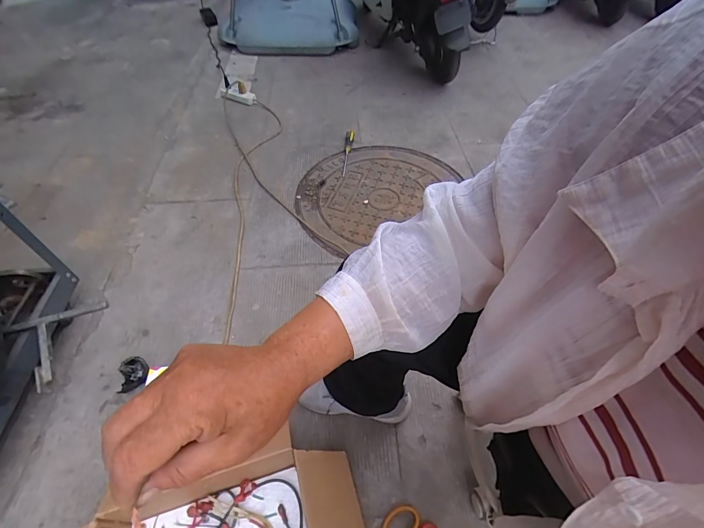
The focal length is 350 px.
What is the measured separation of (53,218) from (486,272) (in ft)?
4.565

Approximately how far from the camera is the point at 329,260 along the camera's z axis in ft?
3.367

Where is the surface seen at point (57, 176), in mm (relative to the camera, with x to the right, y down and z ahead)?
(-1027, -304, 1216)

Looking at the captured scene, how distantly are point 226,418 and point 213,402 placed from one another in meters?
0.014

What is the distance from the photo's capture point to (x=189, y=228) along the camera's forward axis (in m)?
1.119

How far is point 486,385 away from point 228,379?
9.76 inches

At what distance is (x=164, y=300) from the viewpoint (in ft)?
3.094

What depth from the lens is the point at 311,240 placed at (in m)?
1.083

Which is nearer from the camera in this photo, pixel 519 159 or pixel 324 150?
pixel 519 159

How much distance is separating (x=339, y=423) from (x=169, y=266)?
661mm

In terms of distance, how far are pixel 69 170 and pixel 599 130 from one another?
1.559 meters

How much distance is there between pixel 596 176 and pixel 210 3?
267.3 cm

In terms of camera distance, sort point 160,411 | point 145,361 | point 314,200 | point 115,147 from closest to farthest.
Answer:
point 160,411
point 145,361
point 314,200
point 115,147

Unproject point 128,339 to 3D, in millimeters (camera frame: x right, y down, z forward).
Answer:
(-563, 190, 878)

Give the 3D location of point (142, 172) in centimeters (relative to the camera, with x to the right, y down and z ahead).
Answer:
(-77.1, -33.5, 128.5)

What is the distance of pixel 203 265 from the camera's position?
3.333 ft

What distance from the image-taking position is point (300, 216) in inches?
44.96

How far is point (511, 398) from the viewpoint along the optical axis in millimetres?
333

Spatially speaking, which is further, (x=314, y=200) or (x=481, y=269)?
(x=314, y=200)

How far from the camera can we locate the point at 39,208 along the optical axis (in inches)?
45.86

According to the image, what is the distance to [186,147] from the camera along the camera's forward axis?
54.42 inches

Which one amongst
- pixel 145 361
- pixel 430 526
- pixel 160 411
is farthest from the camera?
pixel 145 361

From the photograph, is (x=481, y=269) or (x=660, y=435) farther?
(x=481, y=269)
